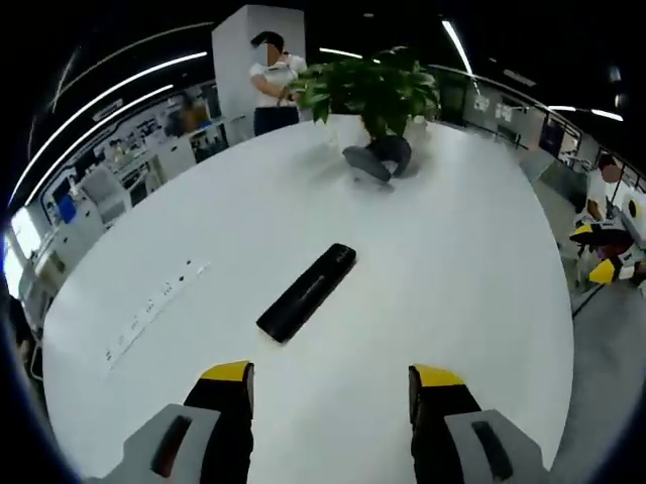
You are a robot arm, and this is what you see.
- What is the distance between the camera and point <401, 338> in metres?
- The camera is 0.208 metres from point <401, 338>.
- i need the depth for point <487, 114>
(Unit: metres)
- 3.496 metres, roughly.
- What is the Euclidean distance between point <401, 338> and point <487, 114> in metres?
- It comes to 6.404 metres.
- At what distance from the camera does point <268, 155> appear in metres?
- Close to 0.606 metres.
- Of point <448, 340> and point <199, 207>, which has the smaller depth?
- Point <448, 340>.
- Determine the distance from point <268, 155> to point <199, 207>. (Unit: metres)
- roughly 0.303 metres
